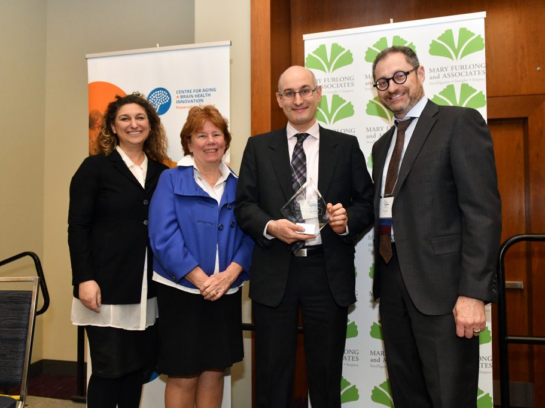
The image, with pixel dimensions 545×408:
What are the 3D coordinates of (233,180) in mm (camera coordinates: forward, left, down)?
(2204, 212, -131)

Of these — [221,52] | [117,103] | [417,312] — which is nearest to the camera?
[417,312]

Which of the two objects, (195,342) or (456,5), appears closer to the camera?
(195,342)

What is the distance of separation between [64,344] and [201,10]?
3.32 meters

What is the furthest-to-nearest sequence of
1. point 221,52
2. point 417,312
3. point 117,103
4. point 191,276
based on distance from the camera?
point 221,52 → point 117,103 → point 191,276 → point 417,312

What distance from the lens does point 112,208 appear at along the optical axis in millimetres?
2100

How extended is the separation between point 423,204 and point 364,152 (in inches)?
40.2

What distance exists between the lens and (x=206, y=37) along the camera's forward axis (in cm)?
313

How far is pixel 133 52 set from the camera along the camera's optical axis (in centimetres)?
298

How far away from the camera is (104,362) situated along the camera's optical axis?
6.66 ft

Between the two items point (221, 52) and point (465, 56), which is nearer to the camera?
point (465, 56)

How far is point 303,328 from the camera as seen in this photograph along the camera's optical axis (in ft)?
6.33

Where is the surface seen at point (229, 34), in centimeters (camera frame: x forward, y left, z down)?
(308, 33, -129)

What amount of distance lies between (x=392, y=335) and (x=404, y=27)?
185cm

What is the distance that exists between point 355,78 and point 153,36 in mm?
2157

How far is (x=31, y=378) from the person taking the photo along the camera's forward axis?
151 inches

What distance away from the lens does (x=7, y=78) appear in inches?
144

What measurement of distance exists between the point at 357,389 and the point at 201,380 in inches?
39.5

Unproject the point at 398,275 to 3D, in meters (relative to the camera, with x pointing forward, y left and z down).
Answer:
(1.73, -0.55, 0.31)

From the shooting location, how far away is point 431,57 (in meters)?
2.46

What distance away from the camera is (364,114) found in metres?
2.58

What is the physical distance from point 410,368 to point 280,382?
23.5 inches

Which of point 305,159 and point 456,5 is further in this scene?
point 456,5
